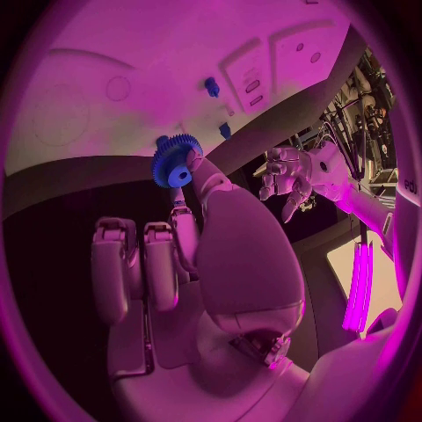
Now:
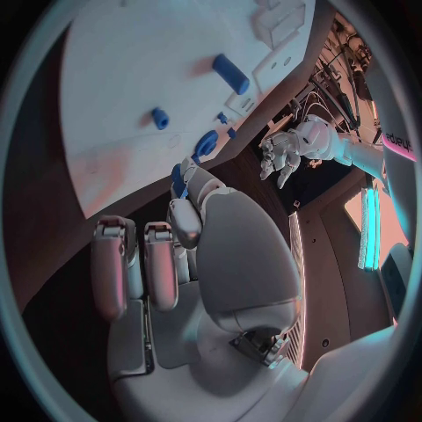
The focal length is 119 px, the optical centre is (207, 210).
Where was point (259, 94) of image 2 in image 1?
[272, 89]
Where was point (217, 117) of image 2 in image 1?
[205, 84]
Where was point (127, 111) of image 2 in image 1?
out of view
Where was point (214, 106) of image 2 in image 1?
[202, 57]
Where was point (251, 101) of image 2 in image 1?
[259, 89]
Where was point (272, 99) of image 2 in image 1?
[282, 115]
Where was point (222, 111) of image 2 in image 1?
[215, 78]
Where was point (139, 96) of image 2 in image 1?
out of view
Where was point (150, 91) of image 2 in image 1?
out of view
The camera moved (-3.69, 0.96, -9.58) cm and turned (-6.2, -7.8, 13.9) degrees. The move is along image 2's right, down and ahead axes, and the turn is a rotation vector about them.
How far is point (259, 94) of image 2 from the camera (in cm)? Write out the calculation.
Same point in image 1: (272, 89)
Lens distortion: too large to triangulate
Depth ≈ 20.2 cm
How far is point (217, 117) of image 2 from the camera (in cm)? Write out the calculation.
Same point in image 1: (205, 84)
Lens distortion: too large to triangulate
Depth ≈ 19.5 cm
